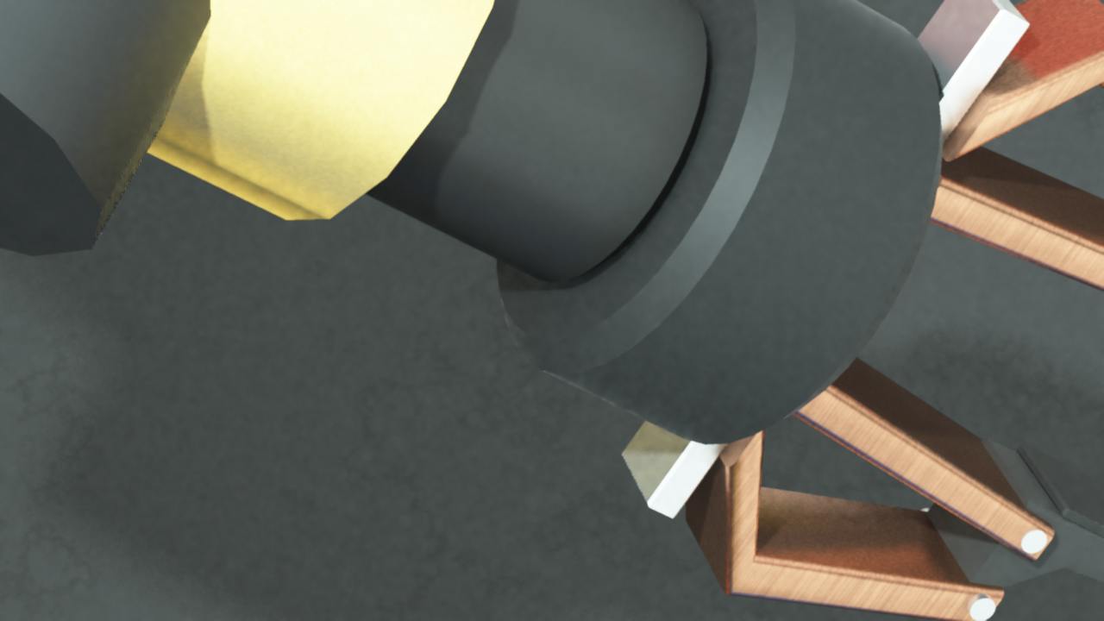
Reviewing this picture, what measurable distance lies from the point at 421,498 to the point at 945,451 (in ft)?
0.901

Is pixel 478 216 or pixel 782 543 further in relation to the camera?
pixel 782 543

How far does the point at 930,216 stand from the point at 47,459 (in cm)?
35.8

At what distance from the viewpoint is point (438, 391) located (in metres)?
0.889

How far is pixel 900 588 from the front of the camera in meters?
0.629

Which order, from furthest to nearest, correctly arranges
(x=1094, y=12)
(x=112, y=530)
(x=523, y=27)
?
1. (x=112, y=530)
2. (x=1094, y=12)
3. (x=523, y=27)

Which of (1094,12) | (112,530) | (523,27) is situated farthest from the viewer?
(112,530)

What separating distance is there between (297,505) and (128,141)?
0.371 m

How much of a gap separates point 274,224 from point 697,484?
1.014 ft

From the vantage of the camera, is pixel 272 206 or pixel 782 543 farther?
pixel 782 543

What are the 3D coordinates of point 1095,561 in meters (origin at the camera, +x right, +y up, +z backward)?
(0.094, -0.043, -0.639)

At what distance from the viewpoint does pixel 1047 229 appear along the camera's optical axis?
1.969 ft

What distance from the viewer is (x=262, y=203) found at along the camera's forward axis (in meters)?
0.563

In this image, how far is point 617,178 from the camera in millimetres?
563

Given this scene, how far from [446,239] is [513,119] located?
0.350m

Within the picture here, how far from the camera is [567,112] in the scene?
556mm

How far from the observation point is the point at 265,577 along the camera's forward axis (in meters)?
0.872

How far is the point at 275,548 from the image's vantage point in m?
0.875

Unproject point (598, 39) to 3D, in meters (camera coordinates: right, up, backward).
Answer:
(0.007, 0.041, -0.559)

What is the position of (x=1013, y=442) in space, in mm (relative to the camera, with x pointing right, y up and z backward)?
(110, -31, -884)

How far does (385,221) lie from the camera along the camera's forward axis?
2.970 feet
